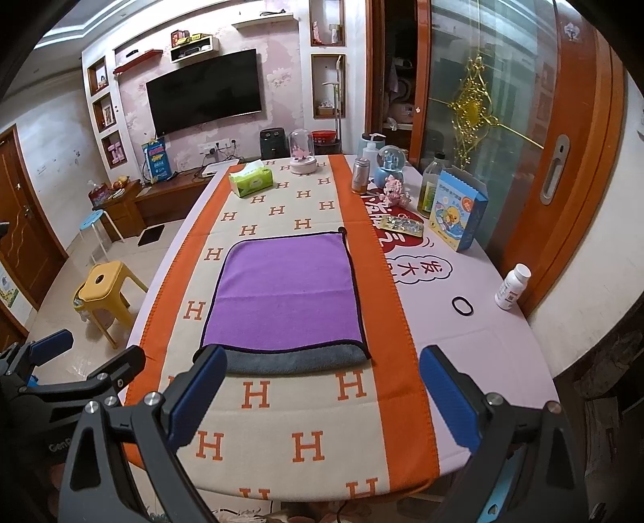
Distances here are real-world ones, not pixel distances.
Euclidean distance the spot at (415,315) to the spot at (171,350) - 473 millimetres
range to the spot at (461,268) - 528 millimetres
camera-nearest of the spot at (183,367) and the spot at (440,104) - the spot at (183,367)
direct distance the spot at (307,281)–the spot at (461,268) - 368 millimetres
the spot at (499,377) distance from lens - 336 millimetres
the spot at (307,281) z-depth - 504 millimetres
the spot at (171,350) observed depth - 393 millimetres
